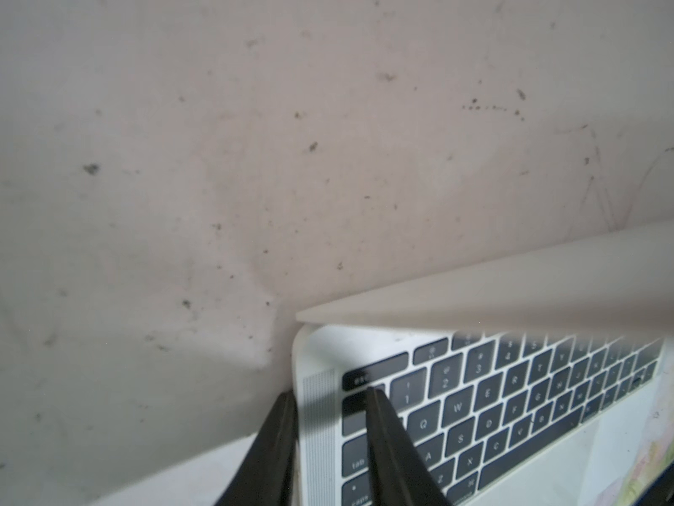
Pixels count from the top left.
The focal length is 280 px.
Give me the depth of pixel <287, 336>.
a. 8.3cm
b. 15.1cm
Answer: a
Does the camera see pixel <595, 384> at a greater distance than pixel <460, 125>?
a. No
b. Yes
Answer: b
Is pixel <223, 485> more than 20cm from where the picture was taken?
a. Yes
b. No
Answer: b
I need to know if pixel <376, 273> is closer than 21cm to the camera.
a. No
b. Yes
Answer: b
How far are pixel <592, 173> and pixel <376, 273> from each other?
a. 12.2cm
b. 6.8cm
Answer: a
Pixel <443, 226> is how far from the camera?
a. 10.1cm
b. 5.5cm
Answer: a
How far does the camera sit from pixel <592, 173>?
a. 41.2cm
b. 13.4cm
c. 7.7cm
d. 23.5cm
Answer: b
